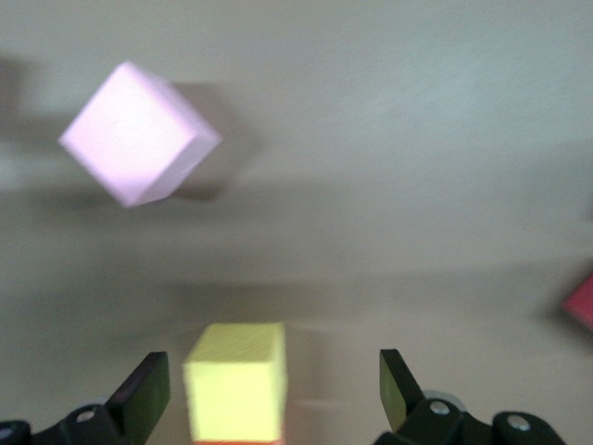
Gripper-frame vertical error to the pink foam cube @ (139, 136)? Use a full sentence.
In the gripper's own frame, the vertical correction needed to align with the pink foam cube @ (139, 136) is 10.6 cm up.
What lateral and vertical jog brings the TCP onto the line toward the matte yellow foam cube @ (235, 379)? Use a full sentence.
The sideways and vertical offset from the gripper's axis to the matte yellow foam cube @ (235, 379) is 3.1 cm to the left and 5.5 cm down.
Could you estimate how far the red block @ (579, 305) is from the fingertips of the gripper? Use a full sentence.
The gap between the jaw tips and the red block @ (579, 305) is about 24.2 cm.
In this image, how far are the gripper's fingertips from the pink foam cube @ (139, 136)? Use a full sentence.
The pink foam cube @ (139, 136) lies roughly 15.1 cm from the fingertips.
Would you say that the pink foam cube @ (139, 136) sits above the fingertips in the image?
Yes.
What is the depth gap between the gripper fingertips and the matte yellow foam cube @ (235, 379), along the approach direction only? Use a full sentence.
The approach-axis offset between the TCP and the matte yellow foam cube @ (235, 379) is 7.4 cm.
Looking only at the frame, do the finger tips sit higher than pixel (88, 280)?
No.
